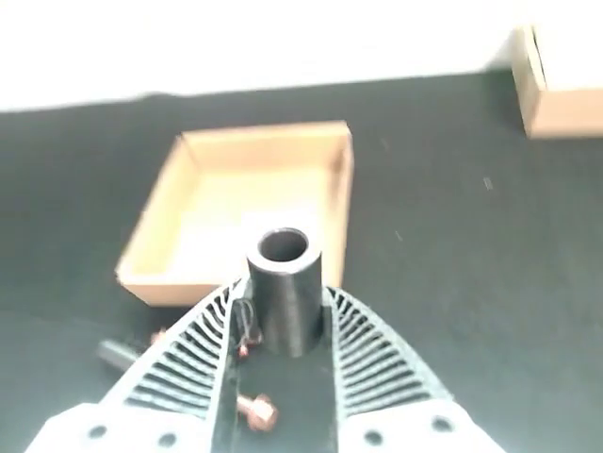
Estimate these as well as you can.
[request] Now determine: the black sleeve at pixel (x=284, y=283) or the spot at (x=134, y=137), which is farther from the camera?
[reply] The spot at (x=134, y=137) lies farther out.
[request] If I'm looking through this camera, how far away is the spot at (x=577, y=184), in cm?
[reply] 33.7 cm.
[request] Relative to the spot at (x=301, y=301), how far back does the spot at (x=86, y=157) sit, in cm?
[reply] Around 36.8 cm deeper.
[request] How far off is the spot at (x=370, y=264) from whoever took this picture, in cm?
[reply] 32.8 cm or so.
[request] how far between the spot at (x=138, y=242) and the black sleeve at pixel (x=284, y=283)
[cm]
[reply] About 26.0 cm.
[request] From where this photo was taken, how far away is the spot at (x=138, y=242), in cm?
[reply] I'd estimate 32.9 cm.
